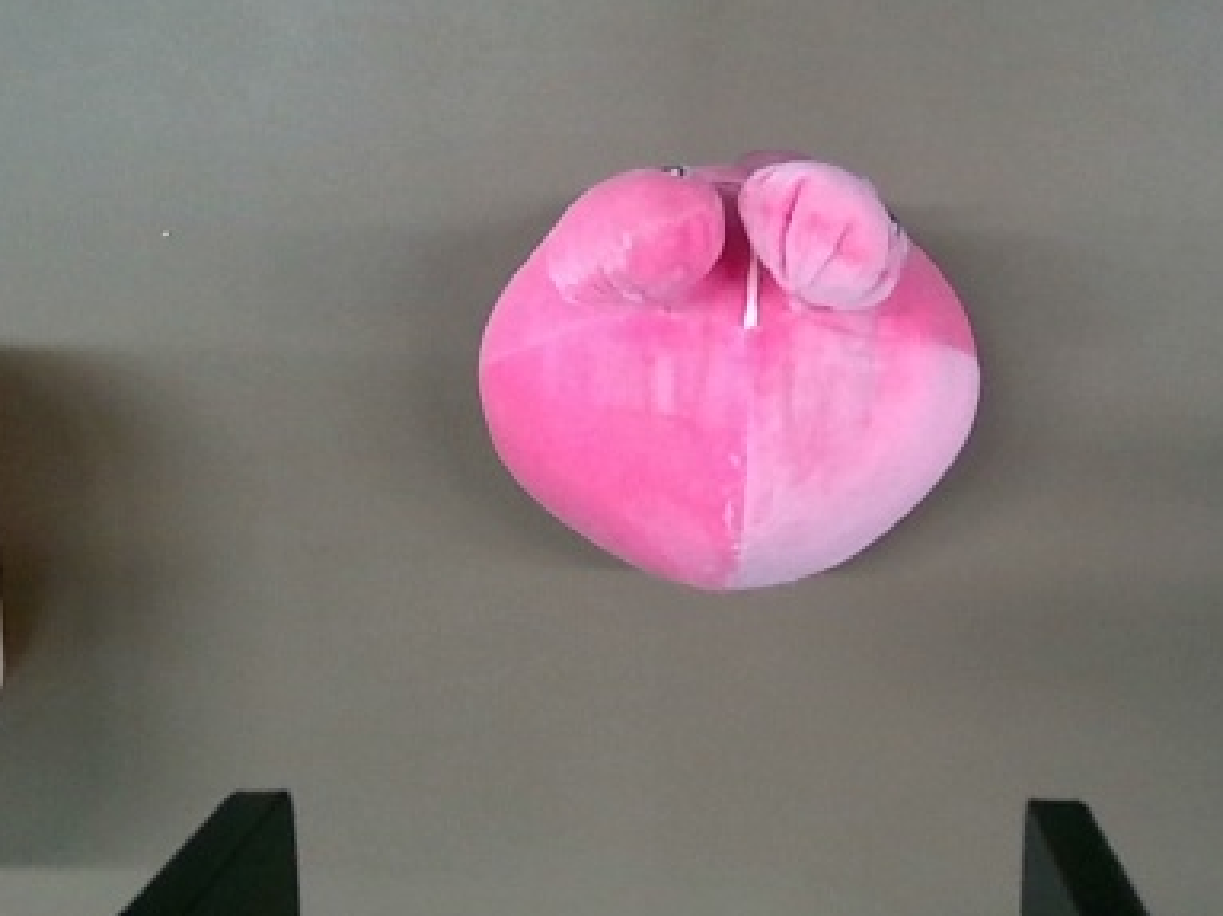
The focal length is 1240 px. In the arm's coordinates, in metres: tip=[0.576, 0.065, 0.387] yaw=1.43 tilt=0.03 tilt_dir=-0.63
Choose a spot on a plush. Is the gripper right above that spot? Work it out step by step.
Plush: pixel (729, 375)
Where the gripper would land: (725, 454)
Error right in the picture ≈ 0.001 m
Error up in the picture ≈ 0.026 m
Picture right, in the arm's axes = (cos(yaw), sin(yaw)) = (cos(1.43), sin(1.43)) = (0.140, 0.990)
Picture up, in the arm's axes = (-sin(yaw), cos(yaw)) = (-0.990, 0.140)
Move = error right × picture right + error up × picture up = 0.001 × (0.140, 0.990) + 0.026 × (-0.990, 0.140) = (-0.026, 0.005) m
New position = tip + move = (0.576, 0.065) + (-0.026, 0.005) = (0.550, 0.070) m
Length of the move = √((-0.026)² + 0.005²) = 0.026 m
Lined up (within 0.02 m)? 0.026 ≥ 0.02, so no
